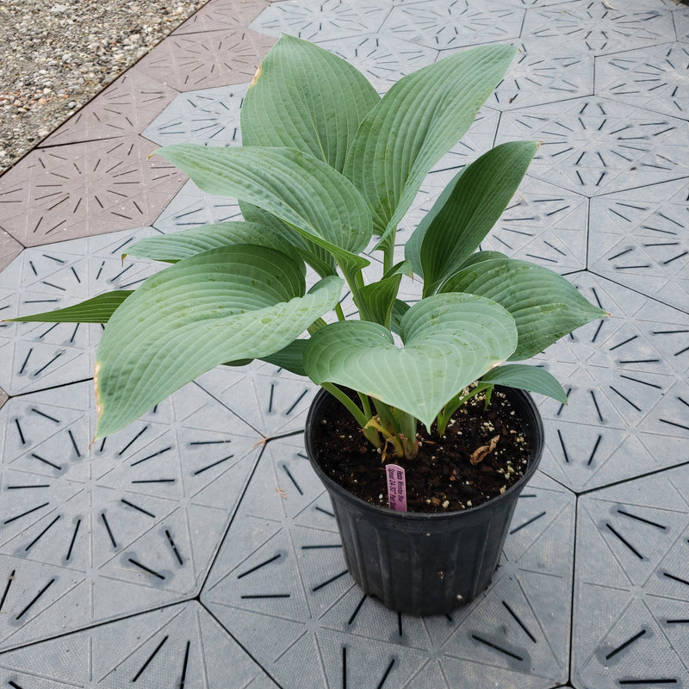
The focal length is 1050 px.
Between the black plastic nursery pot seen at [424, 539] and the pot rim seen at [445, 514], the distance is 6 cm.
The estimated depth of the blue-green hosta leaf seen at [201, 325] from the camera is 77 cm.
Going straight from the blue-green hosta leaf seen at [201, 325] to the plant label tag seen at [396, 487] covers 27 cm.
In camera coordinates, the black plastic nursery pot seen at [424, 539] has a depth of 95 cm.
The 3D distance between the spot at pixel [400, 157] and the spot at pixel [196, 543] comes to 49 cm.
